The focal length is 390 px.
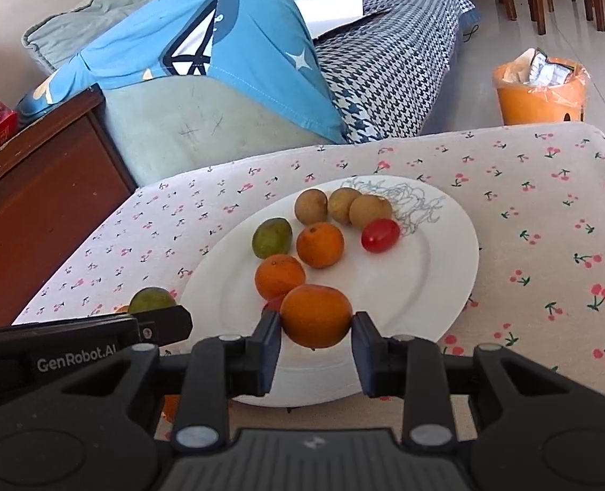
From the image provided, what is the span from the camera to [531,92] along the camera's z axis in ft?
1.860

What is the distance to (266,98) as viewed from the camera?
0.388 metres

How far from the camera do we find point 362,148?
38.5 cm

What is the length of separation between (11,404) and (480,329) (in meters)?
0.197

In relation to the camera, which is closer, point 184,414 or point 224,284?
point 184,414

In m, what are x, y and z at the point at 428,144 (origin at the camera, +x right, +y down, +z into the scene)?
(0.118, -0.095, 0.351)

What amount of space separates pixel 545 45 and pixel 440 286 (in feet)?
5.974

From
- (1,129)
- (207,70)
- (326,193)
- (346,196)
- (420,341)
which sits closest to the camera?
(420,341)

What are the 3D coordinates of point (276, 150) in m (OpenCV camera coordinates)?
(-0.029, -0.105, 0.432)

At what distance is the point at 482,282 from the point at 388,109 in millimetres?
464

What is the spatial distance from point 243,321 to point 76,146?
15.26 inches

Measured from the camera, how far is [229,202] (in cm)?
40.5

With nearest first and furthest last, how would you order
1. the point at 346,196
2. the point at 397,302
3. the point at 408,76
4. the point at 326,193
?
the point at 397,302 → the point at 346,196 → the point at 326,193 → the point at 408,76

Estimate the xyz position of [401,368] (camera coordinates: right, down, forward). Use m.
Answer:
(0.024, 0.030, 0.092)

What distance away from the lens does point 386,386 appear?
94 mm

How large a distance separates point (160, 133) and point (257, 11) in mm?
217

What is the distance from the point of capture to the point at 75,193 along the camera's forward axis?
468 mm

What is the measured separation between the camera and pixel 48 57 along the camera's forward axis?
0.593m

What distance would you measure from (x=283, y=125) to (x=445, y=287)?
10.69 inches

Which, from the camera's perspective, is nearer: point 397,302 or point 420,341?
point 420,341

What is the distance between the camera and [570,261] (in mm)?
191

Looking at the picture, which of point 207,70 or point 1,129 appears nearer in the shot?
point 207,70

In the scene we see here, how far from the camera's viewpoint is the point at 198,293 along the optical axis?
0.925 feet
